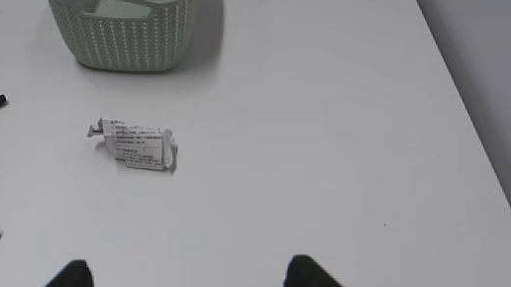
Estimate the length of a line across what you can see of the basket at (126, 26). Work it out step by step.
Real size ≈ 13.6 cm
Edges: (56, 24), (193, 24)
Size in pixels = 193 - 56 = 137 px
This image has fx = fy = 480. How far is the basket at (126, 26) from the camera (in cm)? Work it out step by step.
Distance from the camera = focal length · real size / size in pixels = 480 · 13.6 / 137 = 47.6 cm
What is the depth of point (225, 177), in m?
0.441
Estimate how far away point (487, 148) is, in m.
0.486
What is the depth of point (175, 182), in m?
0.437
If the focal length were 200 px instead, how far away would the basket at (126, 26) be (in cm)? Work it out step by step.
Distance from the camera = focal length · real size / size in pixels = 200 · 13.6 / 137 = 19.9 cm
